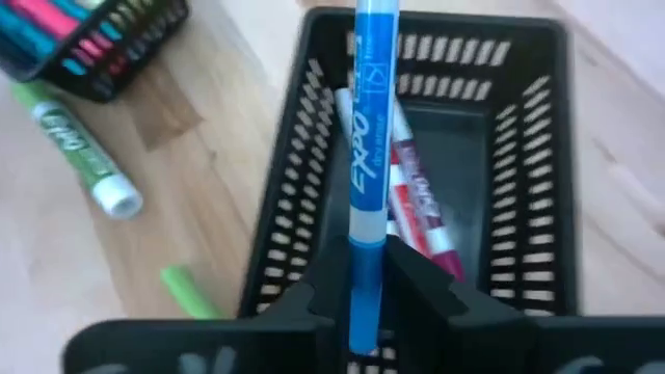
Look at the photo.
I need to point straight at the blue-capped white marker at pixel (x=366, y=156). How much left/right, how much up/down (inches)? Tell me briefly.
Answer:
Roughly 0.1 inches left and 1.3 inches up.
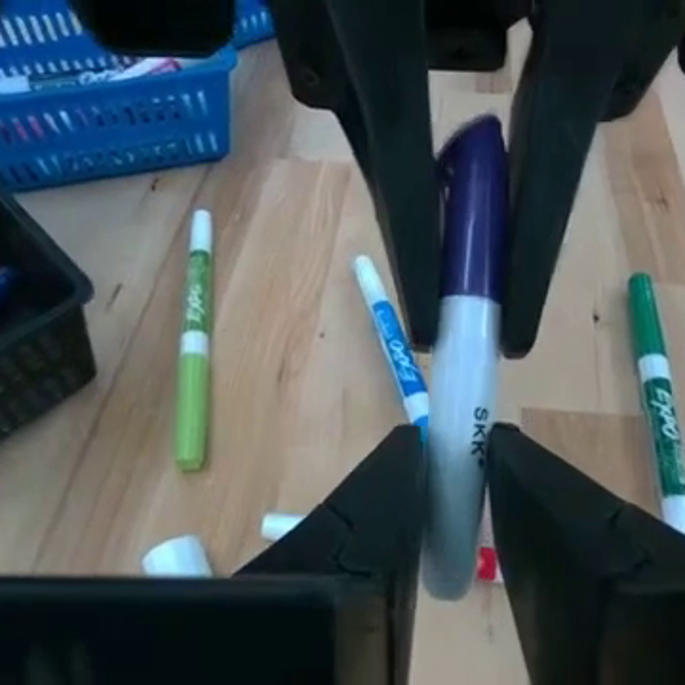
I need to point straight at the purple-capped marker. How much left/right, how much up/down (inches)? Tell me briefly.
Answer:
Roughly 0.0 inches left and 0.7 inches up.
